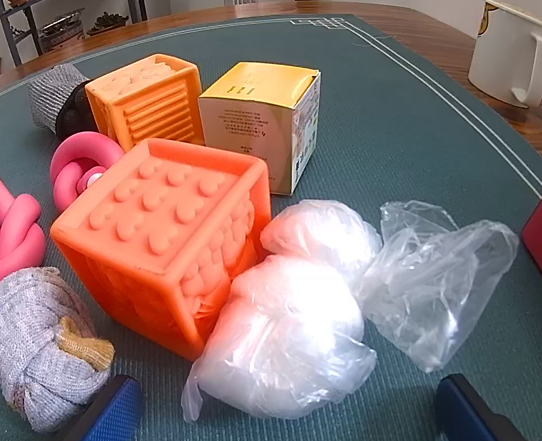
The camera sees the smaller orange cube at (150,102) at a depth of 168 millimeters.
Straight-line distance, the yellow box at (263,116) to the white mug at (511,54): 277 millimeters.
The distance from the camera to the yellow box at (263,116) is 142 millimeters.
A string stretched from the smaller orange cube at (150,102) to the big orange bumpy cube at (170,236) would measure 110 millimeters.
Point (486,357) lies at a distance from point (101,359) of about 139 millimeters.
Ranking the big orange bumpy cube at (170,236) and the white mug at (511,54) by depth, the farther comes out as the white mug.
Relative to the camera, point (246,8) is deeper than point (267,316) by 479 millimeters.
